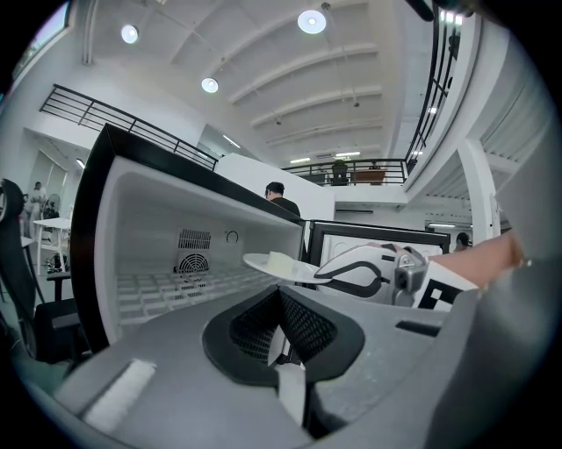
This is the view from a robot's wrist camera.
Between the spot at (371, 213) and the spot at (307, 195), the more distant from the lens is the spot at (371, 213).
As for the spot at (322, 279) and the spot at (385, 137), the farther away is the spot at (385, 137).
Checking the spot at (212, 108) against the spot at (272, 173), the farther from the camera turns out to be the spot at (212, 108).
The photo places the spot at (284, 179) at a depth of 2.74 metres.
